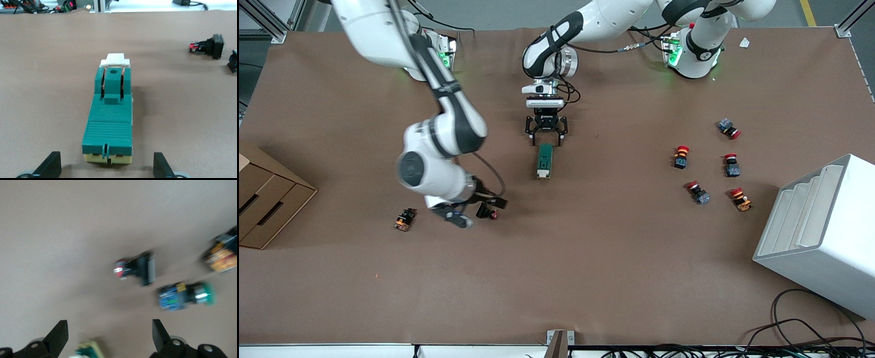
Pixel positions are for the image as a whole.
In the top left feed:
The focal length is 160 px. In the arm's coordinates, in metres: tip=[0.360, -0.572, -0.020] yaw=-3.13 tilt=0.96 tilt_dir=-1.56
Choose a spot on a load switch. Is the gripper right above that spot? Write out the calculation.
Load switch: pixel (109, 120)
Going straight down, the gripper lands at: (106, 161)
Gap right in the image ≈ 0.004 m
Gap up in the image ≈ 0.020 m
Image right, in the arm's axes = (cos(yaw), sin(yaw)) = (cos(-3.13), sin(-3.13)) = (-1.000, -0.012)
Image up, in the arm's axes = (-sin(yaw), cos(yaw)) = (0.012, -1.000)
Move = gap right · image right + gap up · image up = 0.004 · (-1.000, -0.012) + 0.020 · (0.012, -1.000) = (-0.004, -0.020) m
Target = tip + move = (0.360, -0.572) + (-0.004, -0.020) = (0.356, -0.592) m
Distance to move = √((-0.004)² + (-0.020)²) = 0.02040 m
Lined up (within 0.02 m)? 0.02040 ≥ 0.02, so no
